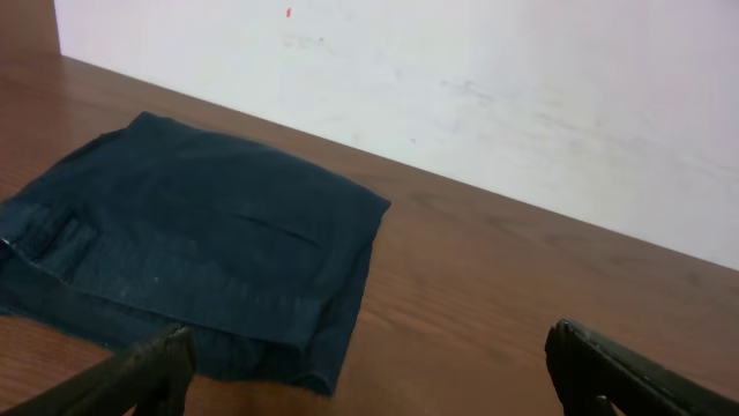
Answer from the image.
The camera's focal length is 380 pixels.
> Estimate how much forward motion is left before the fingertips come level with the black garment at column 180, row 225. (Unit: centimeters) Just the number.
17.6
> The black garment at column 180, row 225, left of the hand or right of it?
left
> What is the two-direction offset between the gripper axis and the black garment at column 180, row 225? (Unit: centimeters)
left: 14.3; down: 6.3
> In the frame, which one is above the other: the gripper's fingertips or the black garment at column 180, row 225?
the black garment at column 180, row 225
